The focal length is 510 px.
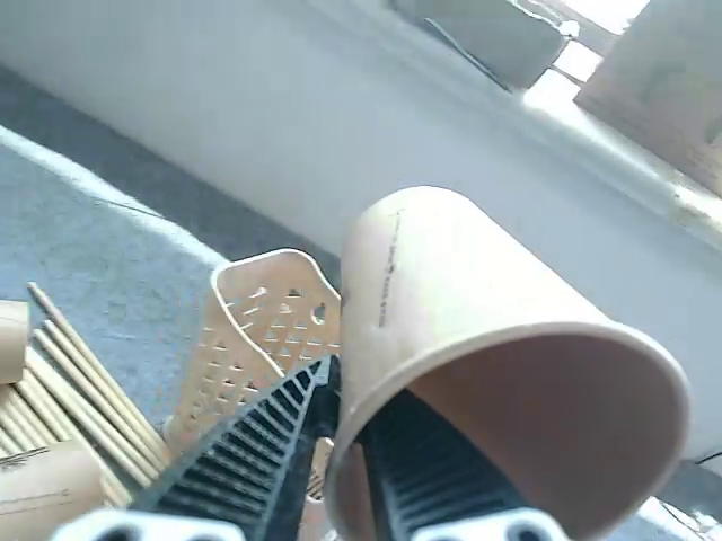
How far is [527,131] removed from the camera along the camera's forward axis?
45.1cm

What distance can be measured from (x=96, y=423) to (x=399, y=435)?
0.33m

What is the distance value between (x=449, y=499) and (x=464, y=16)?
41.6 cm

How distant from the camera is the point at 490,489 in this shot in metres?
0.08

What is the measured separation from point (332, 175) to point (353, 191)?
0.03m

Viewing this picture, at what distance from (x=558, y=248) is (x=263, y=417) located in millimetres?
469

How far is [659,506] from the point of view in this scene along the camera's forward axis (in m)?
0.53

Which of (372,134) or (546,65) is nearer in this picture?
(546,65)

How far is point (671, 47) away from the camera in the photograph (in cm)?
44.3

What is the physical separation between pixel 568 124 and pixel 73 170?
48.0 centimetres

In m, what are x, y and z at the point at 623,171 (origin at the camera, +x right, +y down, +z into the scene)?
(0.215, -0.086, 0.442)

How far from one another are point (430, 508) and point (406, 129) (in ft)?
1.50

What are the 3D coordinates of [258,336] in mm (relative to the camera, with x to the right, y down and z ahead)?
(-83, 47, 365)

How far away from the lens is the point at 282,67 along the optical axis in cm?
50.7

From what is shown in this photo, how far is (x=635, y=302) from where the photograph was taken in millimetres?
525

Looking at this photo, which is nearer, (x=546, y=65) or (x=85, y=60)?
(x=546, y=65)

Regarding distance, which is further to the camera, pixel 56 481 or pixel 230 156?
pixel 230 156

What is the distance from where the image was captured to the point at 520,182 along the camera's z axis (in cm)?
49.3

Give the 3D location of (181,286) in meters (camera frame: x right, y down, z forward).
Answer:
(-0.179, 0.015, 0.471)

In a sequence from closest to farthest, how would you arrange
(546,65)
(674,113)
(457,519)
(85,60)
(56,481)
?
1. (457,519)
2. (56,481)
3. (546,65)
4. (674,113)
5. (85,60)

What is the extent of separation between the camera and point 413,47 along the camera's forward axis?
438mm

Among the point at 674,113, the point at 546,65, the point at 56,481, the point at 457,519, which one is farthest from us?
the point at 674,113

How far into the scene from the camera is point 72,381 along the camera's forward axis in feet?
1.20
